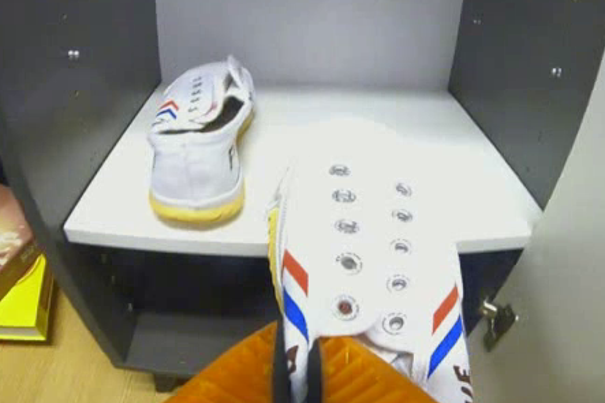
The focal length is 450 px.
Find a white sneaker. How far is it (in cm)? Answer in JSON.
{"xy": [198, 120], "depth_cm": 34.0}
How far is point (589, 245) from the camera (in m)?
0.23
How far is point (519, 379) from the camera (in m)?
0.28
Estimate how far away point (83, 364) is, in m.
0.47
